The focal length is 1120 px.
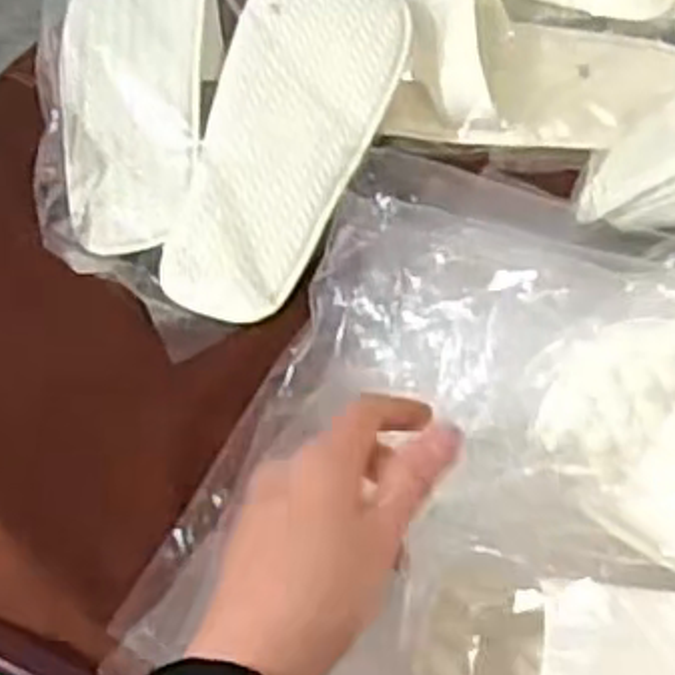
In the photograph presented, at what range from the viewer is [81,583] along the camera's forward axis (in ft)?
1.693

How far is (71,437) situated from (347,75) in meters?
0.251

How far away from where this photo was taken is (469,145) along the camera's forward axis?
667 mm

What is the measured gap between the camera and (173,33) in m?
0.661

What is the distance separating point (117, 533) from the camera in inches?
21.02

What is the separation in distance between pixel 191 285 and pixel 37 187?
0.384 feet

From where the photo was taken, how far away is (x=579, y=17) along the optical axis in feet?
2.319

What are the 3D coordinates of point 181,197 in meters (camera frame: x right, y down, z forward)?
(-0.087, -0.078, 0.615)

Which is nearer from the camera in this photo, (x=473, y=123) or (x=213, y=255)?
(x=213, y=255)

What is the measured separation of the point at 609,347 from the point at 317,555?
0.575 ft

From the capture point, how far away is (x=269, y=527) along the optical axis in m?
0.409

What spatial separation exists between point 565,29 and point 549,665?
43.8 cm

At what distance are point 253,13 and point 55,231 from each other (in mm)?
171

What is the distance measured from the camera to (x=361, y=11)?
2.105ft

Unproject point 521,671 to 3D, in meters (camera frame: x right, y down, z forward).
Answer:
(0.070, 0.125, 0.439)

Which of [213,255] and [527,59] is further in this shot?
[527,59]

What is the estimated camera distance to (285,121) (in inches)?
24.44

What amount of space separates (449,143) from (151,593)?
0.321 metres

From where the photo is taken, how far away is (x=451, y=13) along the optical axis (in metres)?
0.657

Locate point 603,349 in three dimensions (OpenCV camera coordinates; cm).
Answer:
(11.8, 0.5, 49.5)
